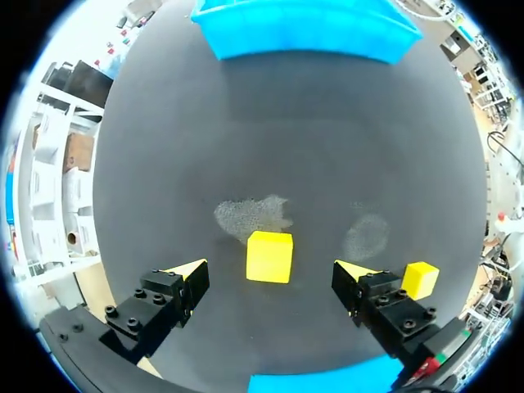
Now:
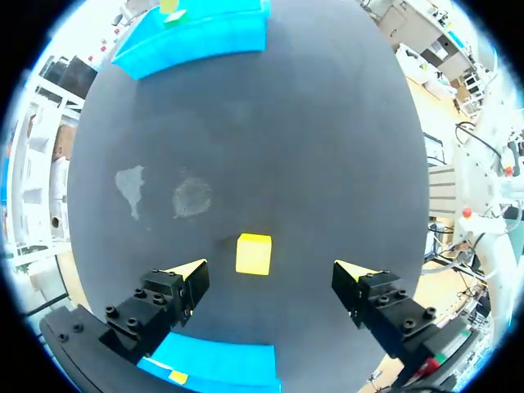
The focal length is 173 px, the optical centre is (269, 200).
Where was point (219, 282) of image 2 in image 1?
hidden
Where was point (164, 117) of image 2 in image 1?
[309, 124]
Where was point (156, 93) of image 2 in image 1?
[276, 83]
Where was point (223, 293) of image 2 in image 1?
hidden
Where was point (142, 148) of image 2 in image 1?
[278, 168]
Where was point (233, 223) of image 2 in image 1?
[402, 257]
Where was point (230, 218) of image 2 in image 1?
[401, 253]
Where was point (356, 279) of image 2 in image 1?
on the gripper
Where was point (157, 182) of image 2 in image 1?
[319, 222]
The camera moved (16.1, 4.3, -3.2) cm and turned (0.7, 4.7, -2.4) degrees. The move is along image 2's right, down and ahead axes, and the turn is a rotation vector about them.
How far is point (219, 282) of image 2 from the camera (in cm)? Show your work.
In image 1: hidden, so can't triangulate
Depth by eye: about 17.4 cm
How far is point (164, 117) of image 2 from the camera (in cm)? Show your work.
In image 1: (309, 124)
Lens distortion: too large to triangulate
Depth by eye: about 17.2 cm
